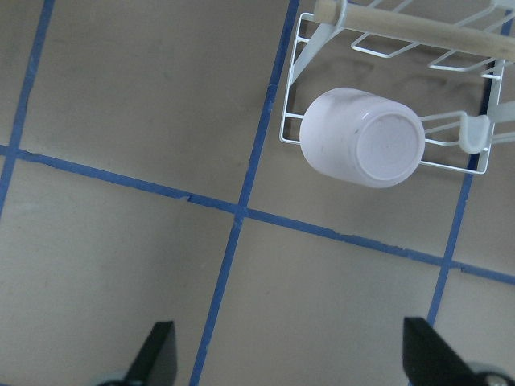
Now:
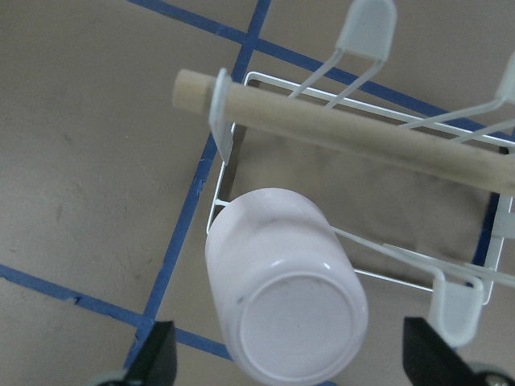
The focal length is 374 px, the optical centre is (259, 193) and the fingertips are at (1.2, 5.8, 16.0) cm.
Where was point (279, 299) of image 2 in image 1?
[377, 130]
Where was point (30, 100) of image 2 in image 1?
[136, 49]
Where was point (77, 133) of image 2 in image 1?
[174, 72]
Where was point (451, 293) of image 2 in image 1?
[471, 122]
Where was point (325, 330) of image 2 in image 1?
[402, 148]
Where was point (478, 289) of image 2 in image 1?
[486, 119]
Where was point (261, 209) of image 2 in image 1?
[346, 94]
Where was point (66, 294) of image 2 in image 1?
[180, 194]
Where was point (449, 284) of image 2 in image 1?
[470, 117]
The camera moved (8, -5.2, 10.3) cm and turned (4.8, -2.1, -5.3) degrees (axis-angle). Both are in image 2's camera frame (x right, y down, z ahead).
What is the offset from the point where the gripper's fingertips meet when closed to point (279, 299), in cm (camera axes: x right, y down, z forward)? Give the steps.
In image 1: (377, 130)
Lens distortion: small
Without the rotation = (377, 130) rotated by (-4.8, 2.1, 5.3) degrees = (395, 173)
Disparity in y = 173 - 299 = -126 px
Pixels from centre = 173 - 193 = -20 px
Depth = (focal length × move down - pixels from centre × move ahead) / disparity = (374 × (-5.2) - (-20) × 10.3) / (-126) = (-1944.8 - (-206)) / (-126) = -1738.8 / (-126) = 13.8 cm
Right of the camera = (x - centre x) × depth / focal length = (279 - 259) × 13.8 / 374 = 0.7 cm
Down from the camera = (y - centre y) × depth / focal length = (299 - 193) × 13.8 / 374 = 3.9 cm
From the fingertips = (right, down, depth) - fingertips = (0.7, 3.9, 13.8) - (1.2, 5.8, 16.0) = (-0.5, -1.9, -2.2) cm
Between the fingers? no
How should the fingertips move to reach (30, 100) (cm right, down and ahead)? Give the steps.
In image 1: (136, 49)
Lens distortion: small
Without the rotation = (136, 49) rotated by (-4.8, 2.1, 5.3) degrees = (166, 76)
Disparity in x = 166 - 30 = 136 px
Pixels from centre = 166 - 259 = -93 px
Depth = (focal length × move right - pixels from centre × move ahead) / disparity = (374 × 8 - (-93) × 10.3) / 136 = (2992 - (-957.9)) / 136 = 3949.9 / 136 = 29.0 cm
Right of the camera = (x - centre x) × depth / focal length = (30 - 259) × 29.0 / 374 = -17.8 cm
Down from the camera = (y - centre y) × depth / focal length = (100 - 193) × 29.0 / 374 = -7.2 cm
From the fingertips = (right, down, depth) - fingertips = (-17.8, -7.2, 29.0) - (1.2, 5.8, 16.0) = (-19.0, -13.0, 13.0) cm
Between the fingers? no
